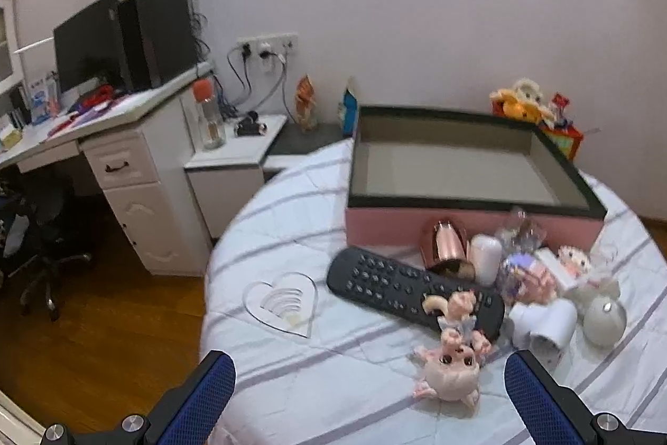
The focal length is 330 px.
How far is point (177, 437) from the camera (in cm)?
6.5
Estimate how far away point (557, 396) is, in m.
0.08
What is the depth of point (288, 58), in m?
1.07
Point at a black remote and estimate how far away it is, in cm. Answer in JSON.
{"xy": [385, 284], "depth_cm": 26.5}
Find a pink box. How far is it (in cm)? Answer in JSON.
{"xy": [423, 165], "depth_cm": 42.5}
